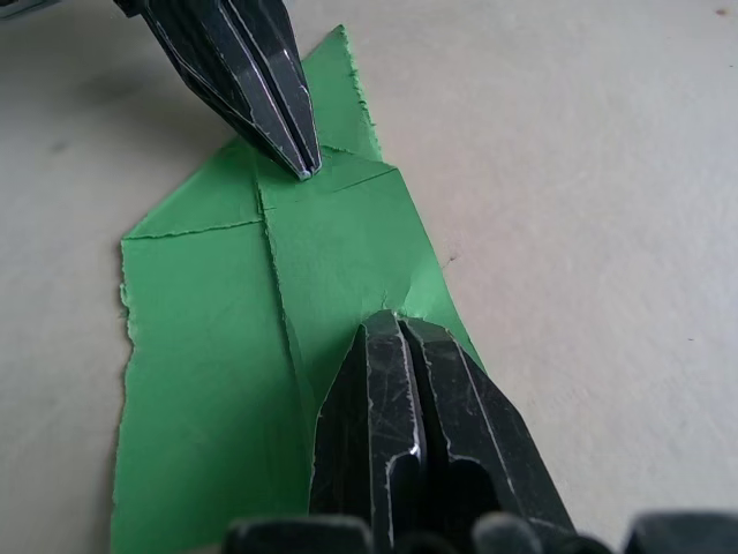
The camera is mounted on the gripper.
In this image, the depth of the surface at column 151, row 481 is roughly 9.4 centimeters.
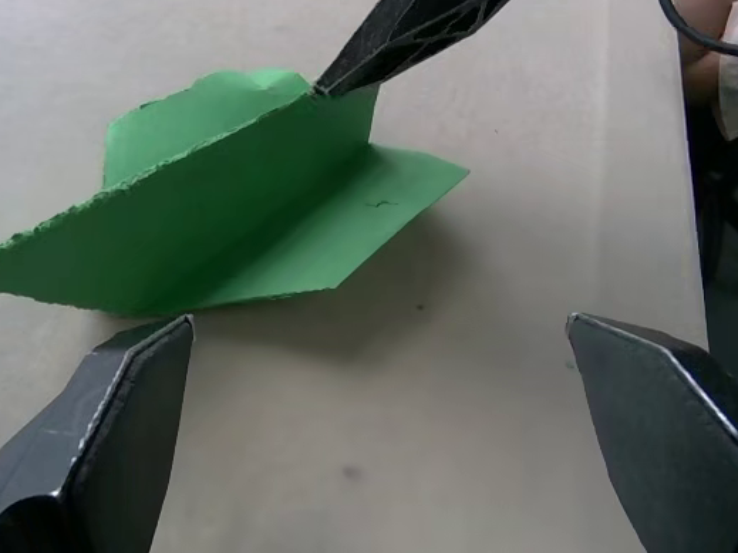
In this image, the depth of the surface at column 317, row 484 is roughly 13.6 centimeters.
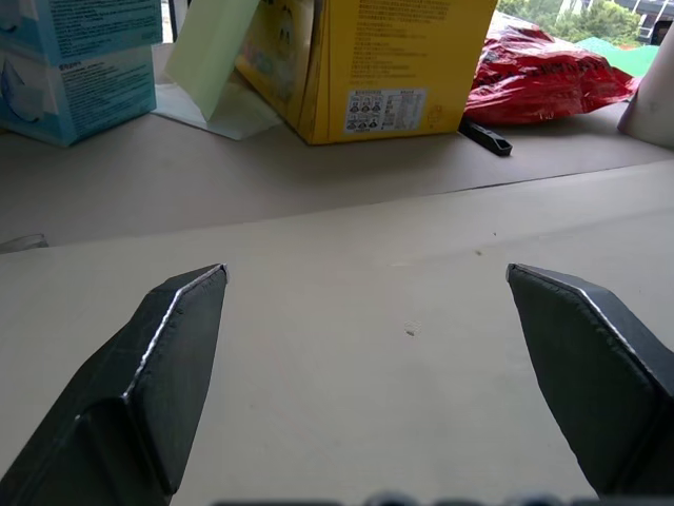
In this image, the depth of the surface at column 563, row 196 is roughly 28.5 centimeters.
